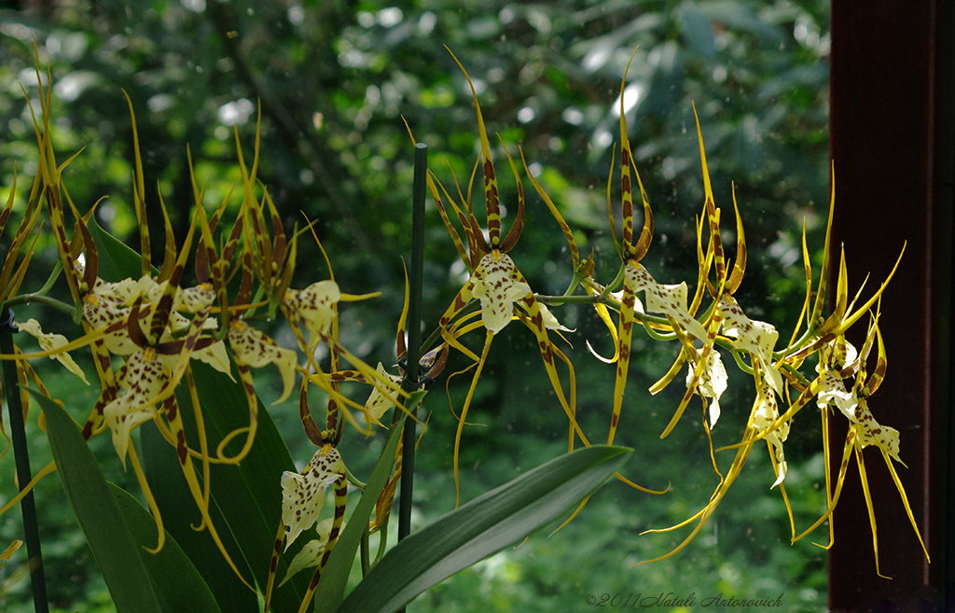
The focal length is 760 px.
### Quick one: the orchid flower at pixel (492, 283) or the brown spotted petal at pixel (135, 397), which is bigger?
The orchid flower.

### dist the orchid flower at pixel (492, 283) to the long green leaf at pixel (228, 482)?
0.192 metres.

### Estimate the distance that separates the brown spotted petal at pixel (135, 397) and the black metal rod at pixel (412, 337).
0.137 metres.

